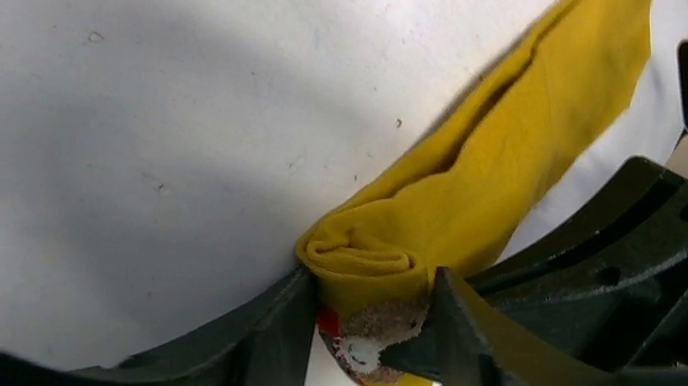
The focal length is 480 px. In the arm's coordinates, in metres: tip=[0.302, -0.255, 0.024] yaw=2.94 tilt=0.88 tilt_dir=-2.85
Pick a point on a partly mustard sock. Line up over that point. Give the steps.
Partly mustard sock: at (447, 207)
Going straight down, the gripper lands at: (372, 274)
Offset right in the image ≈ 0.042 m
Offset up in the image ≈ 0.006 m
Image right, in the arm's axes = (cos(yaw), sin(yaw)) = (cos(2.94), sin(2.94)) = (-0.980, 0.200)
Image up, in the arm's axes = (-sin(yaw), cos(yaw)) = (-0.200, -0.980)
Move = offset right · image right + offset up · image up = 0.042 · (-0.980, 0.200) + 0.006 · (-0.200, -0.980) = (-0.042, 0.003) m
Target = tip + move = (0.302, -0.255) + (-0.042, 0.003) = (0.260, -0.252) m
Length of the move = √((-0.042)² + 0.003²) = 0.042 m
Lined up to begin with (within 0.02 m)? 0.042 ≥ 0.02, so no
